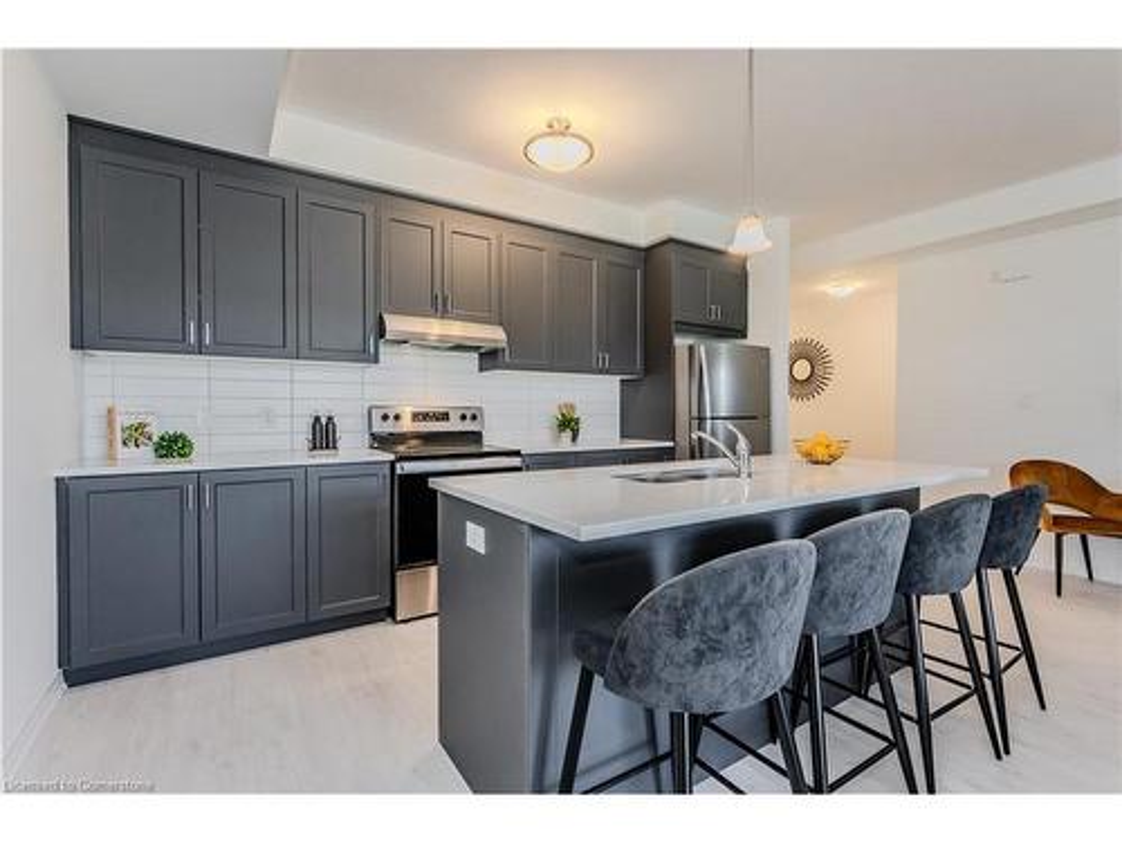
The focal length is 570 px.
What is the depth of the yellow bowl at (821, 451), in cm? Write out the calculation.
Edge pixels: (794, 447), (848, 447)
True size ≈ 23.4 cm
Size in pixels = 848 - 794 = 54 px
Distance = focal length × true size / size in pixels = 570 × 23.4 / 54 = 247.0 cm
